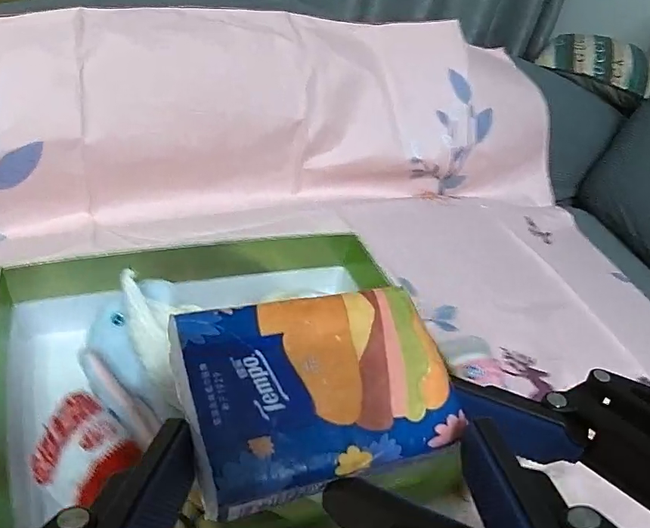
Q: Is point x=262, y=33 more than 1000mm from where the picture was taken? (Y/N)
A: N
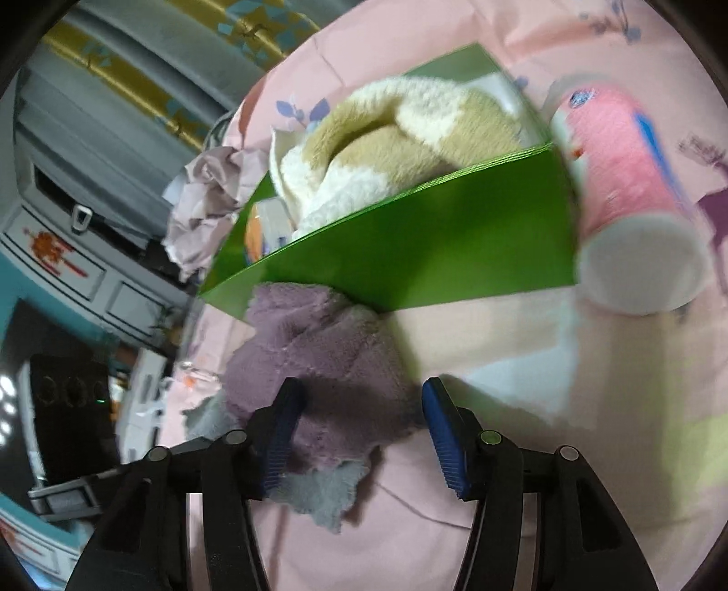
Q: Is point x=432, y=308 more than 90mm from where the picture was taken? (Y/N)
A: Y
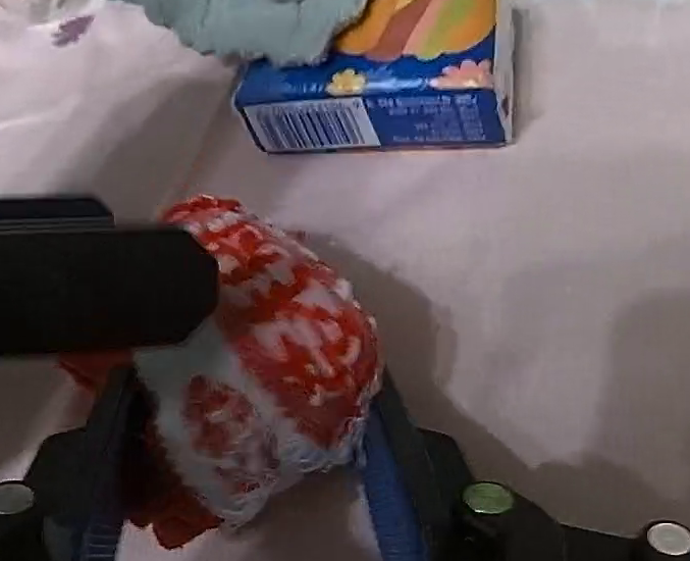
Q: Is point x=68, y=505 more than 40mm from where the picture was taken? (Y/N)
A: Y
